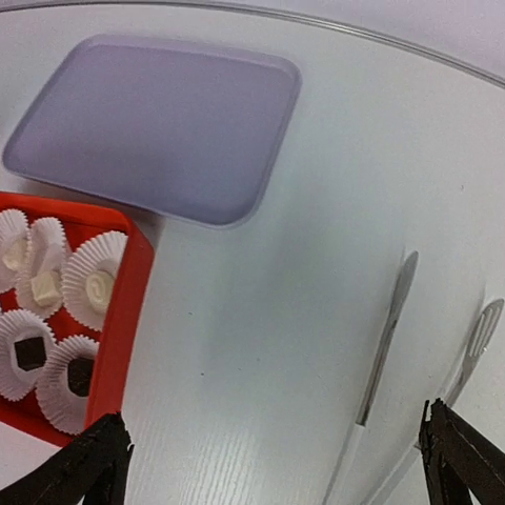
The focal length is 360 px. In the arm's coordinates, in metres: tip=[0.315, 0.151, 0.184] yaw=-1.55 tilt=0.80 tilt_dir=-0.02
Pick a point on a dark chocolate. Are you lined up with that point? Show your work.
Dark chocolate: pixel (29, 349)
Going straight down, the gripper lands at: (265, 397)
Error right in the picture ≈ -0.206 m
Error up in the picture ≈ 0.027 m
Picture right, in the arm's axes = (cos(yaw), sin(yaw)) = (cos(-1.55), sin(-1.55)) = (0.021, -1.000)
Picture up, in the arm's axes = (-sin(yaw), cos(yaw)) = (1.000, 0.021)
Move = error right * picture right + error up * picture up = -0.206 * (0.021, -1.000) + 0.027 * (1.000, 0.021) = (0.023, 0.207) m
Goal = tip + move = (0.315, 0.151) + (0.023, 0.207) = (0.338, 0.358) m
Length of the move = sqrt(0.023^2 + 0.207^2) = 0.208 m
Lined up (within 0.02 m)? 0.208 >= 0.02, so no
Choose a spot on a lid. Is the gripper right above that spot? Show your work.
Lid: pixel (165, 126)
Going straight down, the gripper lands at: (265, 397)
Error right in the picture ≈ -0.101 m
Error up in the picture ≈ 0.256 m
Picture right, in the arm's axes = (cos(yaw), sin(yaw)) = (cos(-1.55), sin(-1.55)) = (0.021, -1.000)
Picture up, in the arm's axes = (-sin(yaw), cos(yaw)) = (1.000, 0.021)
Move = error right * picture right + error up * picture up = -0.101 * (0.021, -1.000) + 0.256 * (1.000, 0.021) = (0.254, 0.106) m
Goal = tip + move = (0.315, 0.151) + (0.254, 0.106) = (0.569, 0.257) m
Length of the move = sqrt(0.254^2 + 0.106^2) = 0.275 m
Lined up (within 0.02 m)? 0.275 >= 0.02, so no
